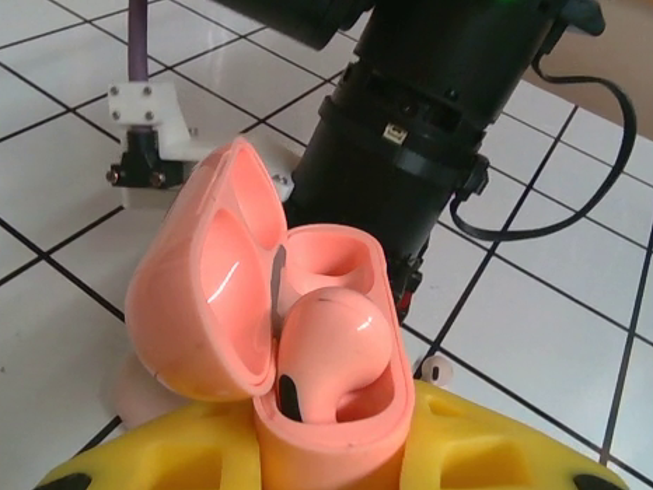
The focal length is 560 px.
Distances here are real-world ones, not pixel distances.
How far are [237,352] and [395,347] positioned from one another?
0.072 ft

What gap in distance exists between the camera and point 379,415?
0.071 meters

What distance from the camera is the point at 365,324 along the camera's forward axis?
0.071 metres

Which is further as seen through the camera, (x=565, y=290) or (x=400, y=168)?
(x=565, y=290)

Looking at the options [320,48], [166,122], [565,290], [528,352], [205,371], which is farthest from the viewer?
[565,290]

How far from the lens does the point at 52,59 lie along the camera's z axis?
1.409 feet

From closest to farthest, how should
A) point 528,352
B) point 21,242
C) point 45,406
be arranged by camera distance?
point 45,406 < point 21,242 < point 528,352

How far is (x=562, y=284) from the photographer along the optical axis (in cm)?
38.0

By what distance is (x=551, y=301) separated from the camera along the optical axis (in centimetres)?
36.6

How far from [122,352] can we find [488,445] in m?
0.237

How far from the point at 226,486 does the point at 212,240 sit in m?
0.029

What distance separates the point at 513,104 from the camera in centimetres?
55.3

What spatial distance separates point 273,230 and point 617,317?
0.343 meters

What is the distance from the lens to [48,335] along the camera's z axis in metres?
0.269

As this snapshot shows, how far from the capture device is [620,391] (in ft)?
1.073

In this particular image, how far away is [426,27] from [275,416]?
0.138 meters

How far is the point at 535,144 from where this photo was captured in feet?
1.659

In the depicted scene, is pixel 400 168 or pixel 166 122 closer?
pixel 400 168

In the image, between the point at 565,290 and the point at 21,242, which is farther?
the point at 565,290

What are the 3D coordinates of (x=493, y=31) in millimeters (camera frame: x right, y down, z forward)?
(51, -65, 166)

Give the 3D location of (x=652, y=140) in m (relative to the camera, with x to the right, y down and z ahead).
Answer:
(0.332, -0.107, 0.564)

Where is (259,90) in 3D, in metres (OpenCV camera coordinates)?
(-0.057, -0.132, 0.465)

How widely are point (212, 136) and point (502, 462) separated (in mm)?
370
